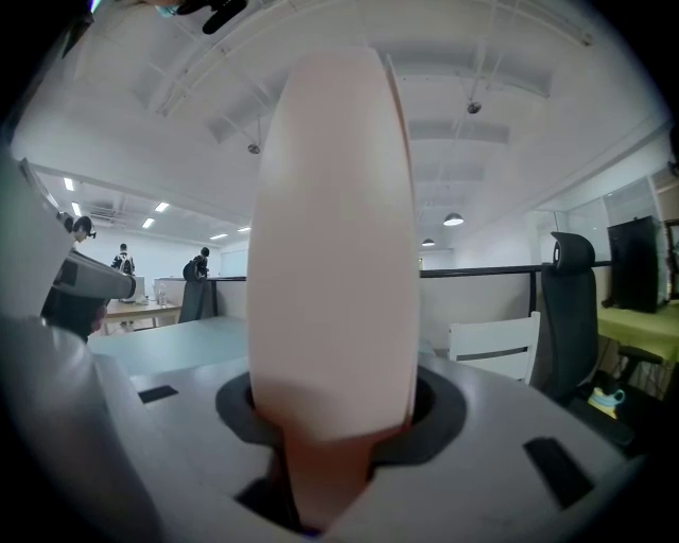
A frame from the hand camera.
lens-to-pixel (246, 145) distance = 2.36 m.
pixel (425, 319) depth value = 0.57 m.
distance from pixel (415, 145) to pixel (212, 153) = 4.00 m.
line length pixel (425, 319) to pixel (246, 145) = 3.75 m.
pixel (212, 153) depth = 2.16 m.
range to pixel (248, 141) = 2.26 m.
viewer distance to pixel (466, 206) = 4.02 m.
